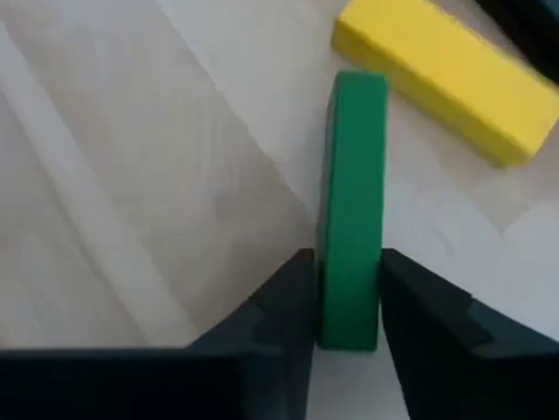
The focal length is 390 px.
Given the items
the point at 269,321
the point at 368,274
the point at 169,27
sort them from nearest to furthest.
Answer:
the point at 269,321 → the point at 368,274 → the point at 169,27

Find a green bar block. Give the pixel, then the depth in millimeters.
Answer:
(355, 208), 104 millimeters

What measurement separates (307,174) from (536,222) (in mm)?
78

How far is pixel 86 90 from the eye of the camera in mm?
136

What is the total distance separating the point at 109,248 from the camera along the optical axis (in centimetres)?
12.4

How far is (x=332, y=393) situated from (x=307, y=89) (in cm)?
9.8

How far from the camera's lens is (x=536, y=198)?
12.6 centimetres

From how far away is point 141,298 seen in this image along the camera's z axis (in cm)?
12.1

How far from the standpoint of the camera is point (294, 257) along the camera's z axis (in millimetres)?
100

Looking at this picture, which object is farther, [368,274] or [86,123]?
[86,123]

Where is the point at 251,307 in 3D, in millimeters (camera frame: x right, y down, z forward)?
(-5, 18, 72)

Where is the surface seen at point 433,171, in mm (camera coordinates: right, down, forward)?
(52, -13, 129)

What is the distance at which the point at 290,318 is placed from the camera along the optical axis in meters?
0.070

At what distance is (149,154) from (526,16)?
0.449ft

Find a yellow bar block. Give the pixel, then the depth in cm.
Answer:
(449,72), 11.9 cm

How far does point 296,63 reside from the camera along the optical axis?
0.450ft

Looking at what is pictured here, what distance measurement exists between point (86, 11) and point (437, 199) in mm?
137

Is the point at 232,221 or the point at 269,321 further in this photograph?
the point at 232,221

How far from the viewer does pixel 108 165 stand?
13.0 cm
